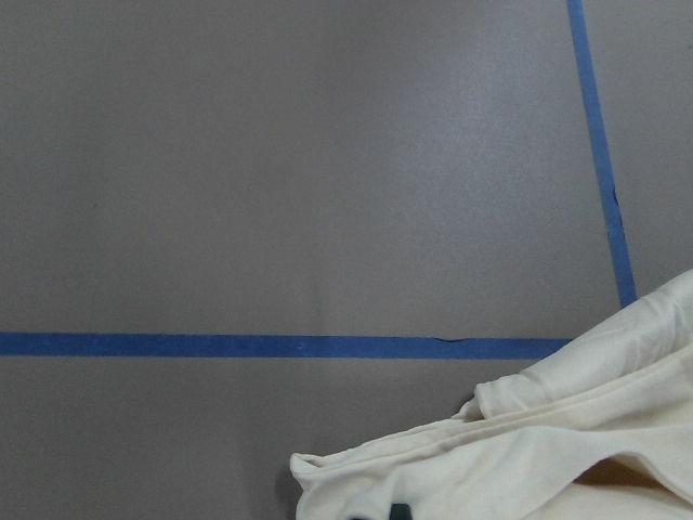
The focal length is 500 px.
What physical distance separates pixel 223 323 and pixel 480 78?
7.67 inches

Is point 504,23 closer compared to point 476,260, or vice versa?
point 476,260

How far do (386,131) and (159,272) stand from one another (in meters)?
0.136

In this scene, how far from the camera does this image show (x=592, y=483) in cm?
21.3

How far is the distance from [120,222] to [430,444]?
17.3cm

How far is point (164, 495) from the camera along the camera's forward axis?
0.208m

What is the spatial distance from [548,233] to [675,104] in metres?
0.123

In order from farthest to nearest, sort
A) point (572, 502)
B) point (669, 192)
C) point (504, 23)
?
point (504, 23) > point (669, 192) > point (572, 502)

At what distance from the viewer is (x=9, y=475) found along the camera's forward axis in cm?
20.4

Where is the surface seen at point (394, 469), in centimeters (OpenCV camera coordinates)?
(1.9, 8.2, 20.1)

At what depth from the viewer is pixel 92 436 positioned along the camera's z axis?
0.693ft

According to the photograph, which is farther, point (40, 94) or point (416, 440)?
point (40, 94)

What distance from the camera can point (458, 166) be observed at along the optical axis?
0.268m

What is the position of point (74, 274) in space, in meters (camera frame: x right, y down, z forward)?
(-0.124, 0.005, 0.230)

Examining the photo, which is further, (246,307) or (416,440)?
(246,307)

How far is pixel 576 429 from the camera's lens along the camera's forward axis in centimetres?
21.2

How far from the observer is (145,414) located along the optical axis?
0.709 ft

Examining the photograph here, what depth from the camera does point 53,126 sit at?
249mm

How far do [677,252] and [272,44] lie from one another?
24.6 cm

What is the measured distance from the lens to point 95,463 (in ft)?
0.684

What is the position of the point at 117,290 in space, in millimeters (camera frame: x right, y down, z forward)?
(-105, 13, 230)

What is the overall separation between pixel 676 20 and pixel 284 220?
0.924 ft

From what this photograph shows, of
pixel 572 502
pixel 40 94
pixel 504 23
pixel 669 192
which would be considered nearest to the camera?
pixel 572 502
